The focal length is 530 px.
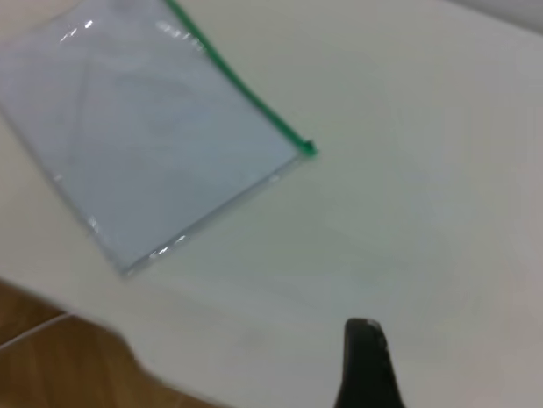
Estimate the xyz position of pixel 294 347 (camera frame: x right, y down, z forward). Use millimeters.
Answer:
(20, 127, 468)

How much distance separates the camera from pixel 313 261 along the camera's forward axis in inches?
20.17

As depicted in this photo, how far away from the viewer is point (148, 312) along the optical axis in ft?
1.538

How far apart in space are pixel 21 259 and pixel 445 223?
1.344ft

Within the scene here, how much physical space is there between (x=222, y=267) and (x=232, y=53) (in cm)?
27.4

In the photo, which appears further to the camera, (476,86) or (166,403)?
(476,86)

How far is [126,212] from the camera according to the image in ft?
1.687

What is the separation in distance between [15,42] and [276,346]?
44.2 cm

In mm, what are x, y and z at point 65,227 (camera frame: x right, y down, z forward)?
(-192, 22, 500)

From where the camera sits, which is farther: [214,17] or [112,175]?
[214,17]

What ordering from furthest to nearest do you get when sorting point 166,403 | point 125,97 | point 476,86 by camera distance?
point 476,86
point 125,97
point 166,403

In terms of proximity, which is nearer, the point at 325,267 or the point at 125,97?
the point at 325,267

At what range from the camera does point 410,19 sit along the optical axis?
70.3 cm

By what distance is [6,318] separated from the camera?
473 millimetres

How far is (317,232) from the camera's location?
0.529 meters

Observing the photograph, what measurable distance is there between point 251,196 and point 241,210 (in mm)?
19

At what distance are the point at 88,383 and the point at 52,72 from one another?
1.092 feet

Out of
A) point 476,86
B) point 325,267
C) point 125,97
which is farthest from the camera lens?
point 476,86

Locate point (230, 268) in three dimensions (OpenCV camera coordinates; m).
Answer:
(-0.039, 0.060, 0.499)

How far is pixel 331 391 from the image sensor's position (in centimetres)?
45.3

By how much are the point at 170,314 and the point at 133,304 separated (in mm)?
34

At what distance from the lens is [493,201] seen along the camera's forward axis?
0.574 metres

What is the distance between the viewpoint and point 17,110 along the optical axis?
1.829 ft
